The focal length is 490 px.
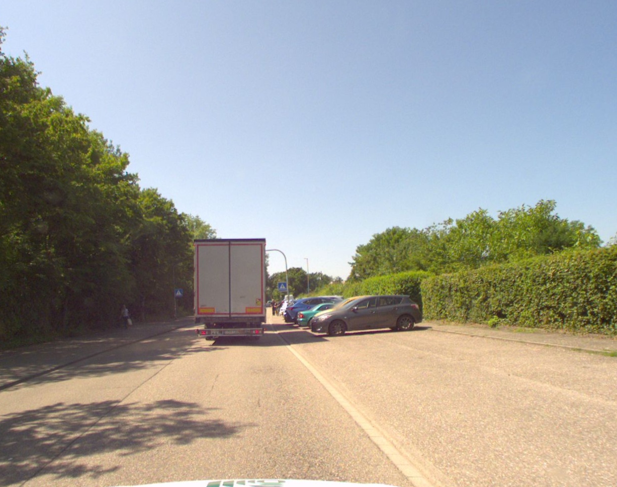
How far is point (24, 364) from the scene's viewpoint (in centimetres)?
1326

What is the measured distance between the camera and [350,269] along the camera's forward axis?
66.0 metres

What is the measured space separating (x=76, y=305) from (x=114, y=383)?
20.8m

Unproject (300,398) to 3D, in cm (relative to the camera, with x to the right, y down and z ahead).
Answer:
(-16, 243, 761)

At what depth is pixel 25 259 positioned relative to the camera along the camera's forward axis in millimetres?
22556

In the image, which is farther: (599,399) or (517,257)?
(517,257)

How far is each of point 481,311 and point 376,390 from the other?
39.3 feet

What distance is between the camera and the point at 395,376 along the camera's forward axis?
30.6 feet

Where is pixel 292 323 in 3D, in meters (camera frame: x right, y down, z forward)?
(-1.06, 4.58, 27.94)

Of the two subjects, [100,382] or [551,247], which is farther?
[551,247]

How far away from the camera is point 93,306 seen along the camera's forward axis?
31491 mm

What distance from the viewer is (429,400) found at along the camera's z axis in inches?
275

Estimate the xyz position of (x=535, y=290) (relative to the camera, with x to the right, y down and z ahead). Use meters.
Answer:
(6.52, 1.43, 15.38)

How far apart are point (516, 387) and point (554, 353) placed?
4104 mm

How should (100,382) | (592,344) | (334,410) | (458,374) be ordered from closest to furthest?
(334,410) → (458,374) → (100,382) → (592,344)

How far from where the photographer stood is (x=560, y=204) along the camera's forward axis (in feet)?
63.2

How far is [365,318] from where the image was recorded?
19.2 metres

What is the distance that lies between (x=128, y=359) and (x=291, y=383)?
24.7 feet

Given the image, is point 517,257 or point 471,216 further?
point 471,216

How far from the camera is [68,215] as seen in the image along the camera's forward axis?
17.1m

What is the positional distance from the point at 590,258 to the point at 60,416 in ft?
41.1

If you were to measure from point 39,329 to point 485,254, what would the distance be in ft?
67.3

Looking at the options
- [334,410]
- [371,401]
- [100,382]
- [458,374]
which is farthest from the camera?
[100,382]
